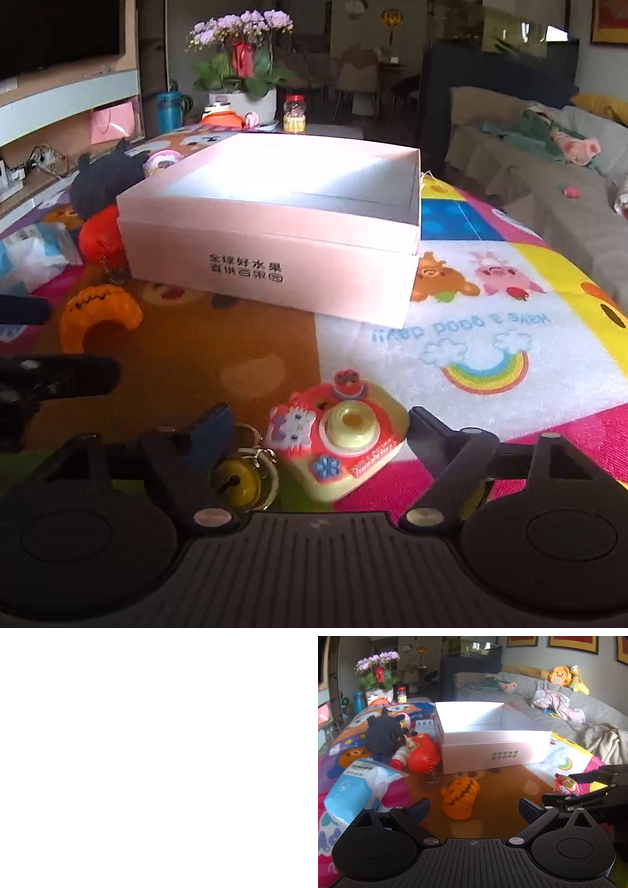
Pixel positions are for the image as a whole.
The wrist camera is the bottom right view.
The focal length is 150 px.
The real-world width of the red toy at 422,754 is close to 0.048 m.
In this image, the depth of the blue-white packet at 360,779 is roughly 0.130 m.
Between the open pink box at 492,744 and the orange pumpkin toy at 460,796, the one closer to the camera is the orange pumpkin toy.
